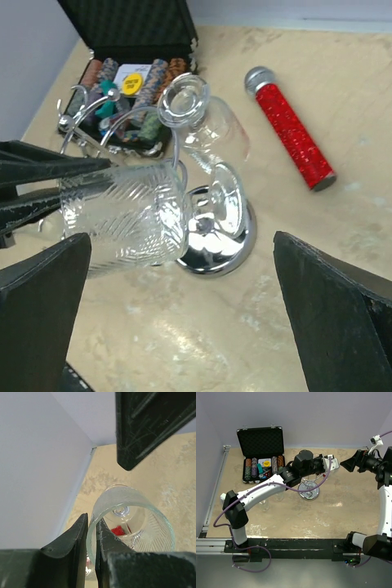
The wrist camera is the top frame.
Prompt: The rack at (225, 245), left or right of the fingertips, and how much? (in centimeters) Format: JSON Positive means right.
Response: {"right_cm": 6}

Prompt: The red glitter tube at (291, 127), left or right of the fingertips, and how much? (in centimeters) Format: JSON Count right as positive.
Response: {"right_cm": 16}

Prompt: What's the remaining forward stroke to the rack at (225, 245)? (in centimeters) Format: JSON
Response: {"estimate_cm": 17}

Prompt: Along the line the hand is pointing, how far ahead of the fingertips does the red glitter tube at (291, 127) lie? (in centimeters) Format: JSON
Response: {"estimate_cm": 30}

